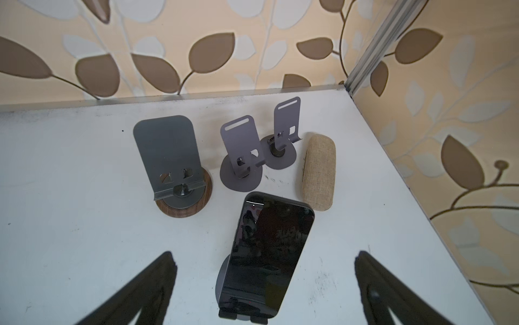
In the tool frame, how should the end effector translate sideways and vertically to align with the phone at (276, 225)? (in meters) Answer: right: 0.012 m and down: 0.047 m
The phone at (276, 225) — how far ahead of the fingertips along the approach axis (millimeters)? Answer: approx. 71 mm
